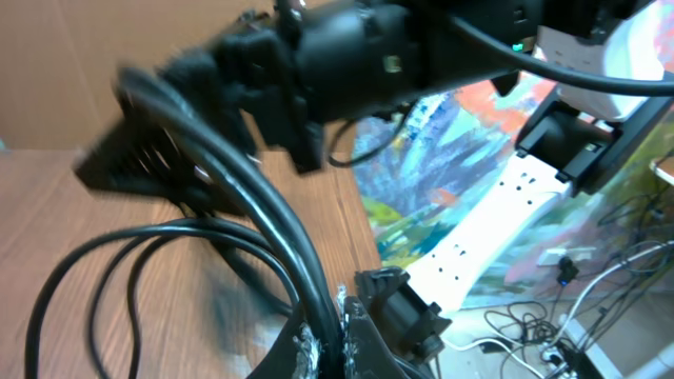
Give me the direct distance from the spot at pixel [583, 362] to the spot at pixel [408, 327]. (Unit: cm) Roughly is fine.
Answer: 156 centimetres.
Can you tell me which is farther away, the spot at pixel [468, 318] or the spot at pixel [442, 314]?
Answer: The spot at pixel [468, 318].
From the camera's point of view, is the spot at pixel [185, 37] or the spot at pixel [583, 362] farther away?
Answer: The spot at pixel [583, 362].
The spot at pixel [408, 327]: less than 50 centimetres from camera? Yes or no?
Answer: Yes.
